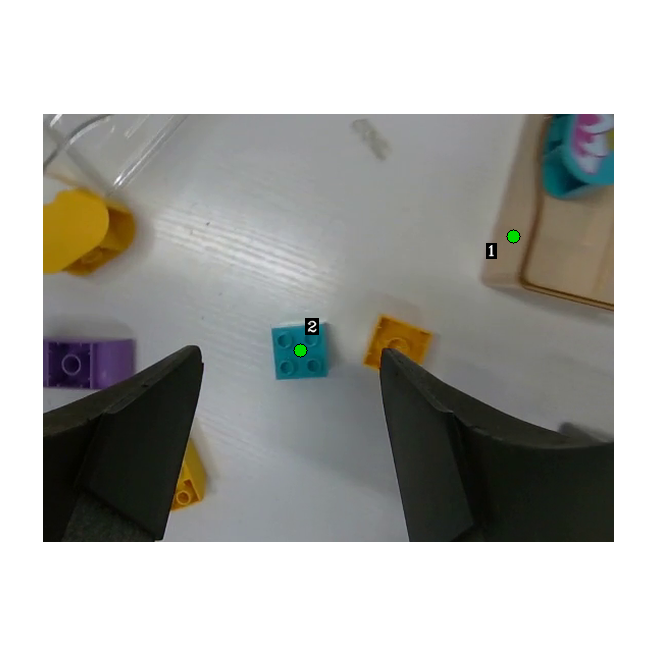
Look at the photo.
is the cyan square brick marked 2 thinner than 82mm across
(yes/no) yes
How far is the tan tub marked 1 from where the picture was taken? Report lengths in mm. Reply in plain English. Depth: 241mm.
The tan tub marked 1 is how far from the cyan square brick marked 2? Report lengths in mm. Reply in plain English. 146mm or so.
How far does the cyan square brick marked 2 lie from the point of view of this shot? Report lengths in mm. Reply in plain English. Roughly 239mm from the viewpoint.
